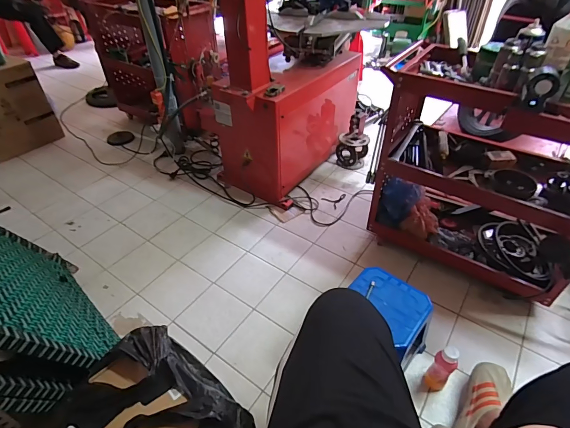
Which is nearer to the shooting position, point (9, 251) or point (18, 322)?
point (18, 322)

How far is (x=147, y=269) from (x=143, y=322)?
0.269m

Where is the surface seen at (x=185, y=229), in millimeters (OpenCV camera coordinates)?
(-459, 71, 1567)

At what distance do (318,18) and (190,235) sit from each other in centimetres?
127.4

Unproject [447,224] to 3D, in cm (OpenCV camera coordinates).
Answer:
(70.8, 4.4, 147.7)

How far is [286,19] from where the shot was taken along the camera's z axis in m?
1.715

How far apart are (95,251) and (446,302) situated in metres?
1.451

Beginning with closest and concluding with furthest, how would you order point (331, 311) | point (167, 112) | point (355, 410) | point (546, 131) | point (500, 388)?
1. point (355, 410)
2. point (331, 311)
3. point (500, 388)
4. point (546, 131)
5. point (167, 112)

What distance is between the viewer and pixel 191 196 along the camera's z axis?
177.0cm

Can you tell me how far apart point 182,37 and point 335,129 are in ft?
3.365

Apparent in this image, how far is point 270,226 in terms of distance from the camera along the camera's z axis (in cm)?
158.0

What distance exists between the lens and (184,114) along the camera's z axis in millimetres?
2151

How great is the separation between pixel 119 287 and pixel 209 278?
355 mm

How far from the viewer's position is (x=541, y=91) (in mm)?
772

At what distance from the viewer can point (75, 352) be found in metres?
0.700

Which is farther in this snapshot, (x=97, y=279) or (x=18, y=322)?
(x=97, y=279)

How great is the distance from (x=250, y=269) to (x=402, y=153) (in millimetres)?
758

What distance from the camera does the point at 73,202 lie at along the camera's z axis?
1829 millimetres

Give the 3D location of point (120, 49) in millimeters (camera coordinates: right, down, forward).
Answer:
(-1121, -1122, 2309)

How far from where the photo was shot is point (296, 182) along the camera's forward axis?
5.943ft

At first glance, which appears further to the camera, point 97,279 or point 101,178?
point 101,178

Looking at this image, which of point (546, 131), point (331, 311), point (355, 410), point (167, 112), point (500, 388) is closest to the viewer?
point (355, 410)

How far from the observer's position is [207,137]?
7.042 feet
